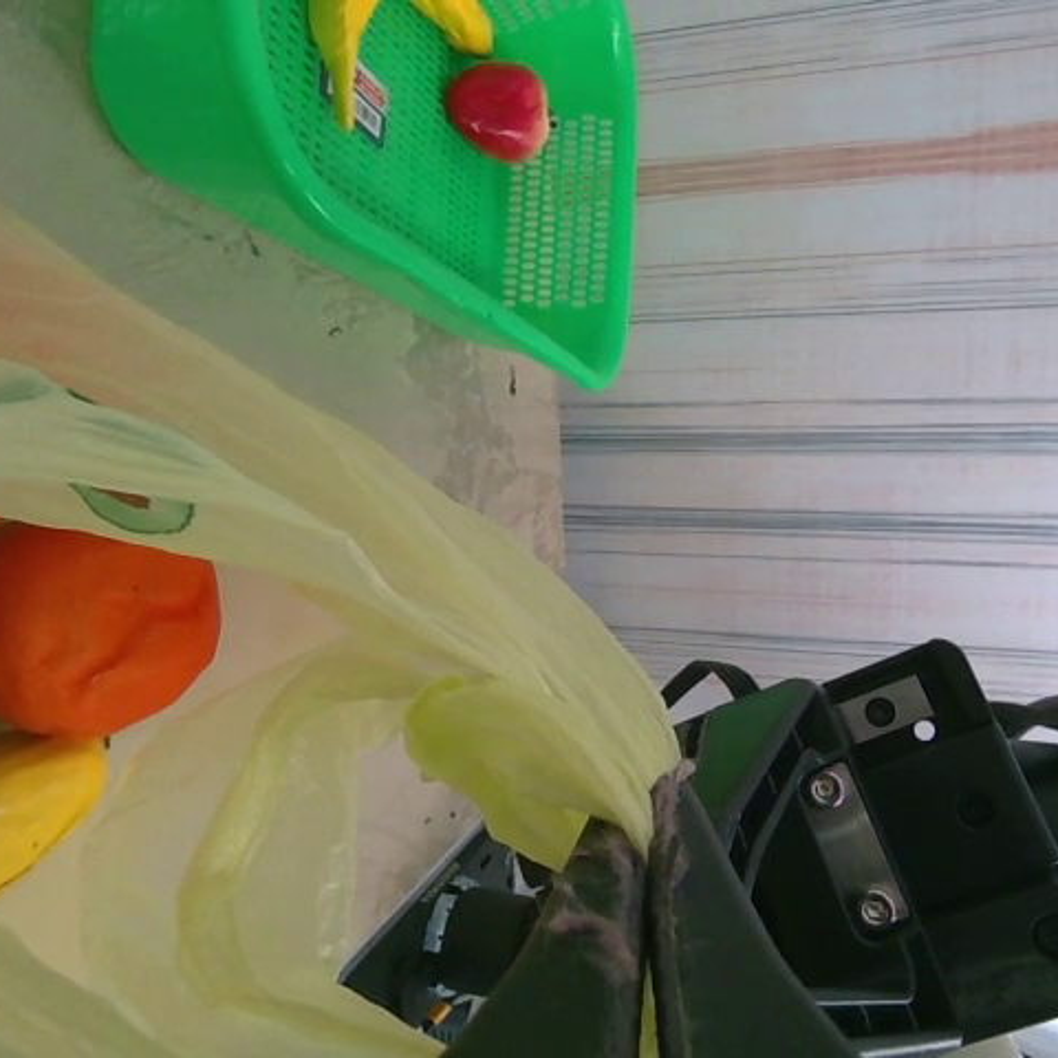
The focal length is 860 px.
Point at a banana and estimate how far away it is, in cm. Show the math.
Position in the image: (3, 805)
Edge pixels: (20, 735), (20, 876)
Size in the image = 876 − 735 = 141 px
Real size ≈ 4.1 cm
Distance = focal length × real size ÷ size in the image = 860 × 4.1 ÷ 141 = 25.0 cm
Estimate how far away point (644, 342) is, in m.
0.769
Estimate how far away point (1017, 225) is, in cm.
67.2
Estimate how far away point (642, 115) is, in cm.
73.5
